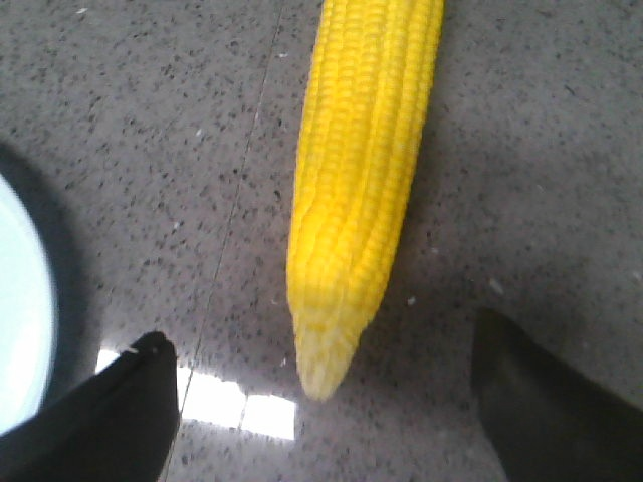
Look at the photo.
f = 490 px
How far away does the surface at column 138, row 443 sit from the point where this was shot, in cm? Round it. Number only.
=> 9
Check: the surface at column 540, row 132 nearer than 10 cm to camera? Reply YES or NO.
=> NO
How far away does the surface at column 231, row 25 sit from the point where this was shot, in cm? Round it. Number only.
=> 24
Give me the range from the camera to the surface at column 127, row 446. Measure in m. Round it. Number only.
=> 0.09
